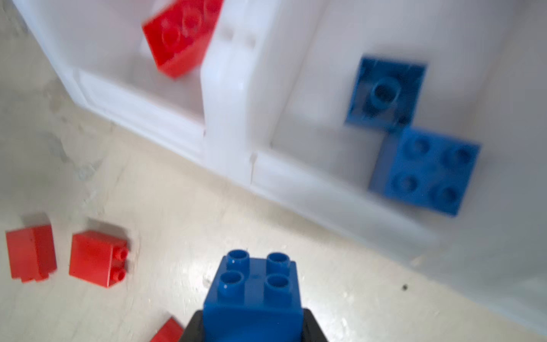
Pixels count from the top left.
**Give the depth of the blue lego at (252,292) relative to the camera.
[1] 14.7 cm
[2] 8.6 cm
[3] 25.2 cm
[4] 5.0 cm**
2

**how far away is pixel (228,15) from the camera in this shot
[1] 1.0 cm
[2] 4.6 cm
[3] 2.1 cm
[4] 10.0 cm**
4

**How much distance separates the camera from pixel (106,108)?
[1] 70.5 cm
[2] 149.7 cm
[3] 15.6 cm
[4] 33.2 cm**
3

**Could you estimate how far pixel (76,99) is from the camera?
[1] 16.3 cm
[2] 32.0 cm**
1

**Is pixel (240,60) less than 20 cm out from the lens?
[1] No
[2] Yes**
2

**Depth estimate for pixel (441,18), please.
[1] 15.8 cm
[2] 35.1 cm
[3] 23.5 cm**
1

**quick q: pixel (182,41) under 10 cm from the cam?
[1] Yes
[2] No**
2

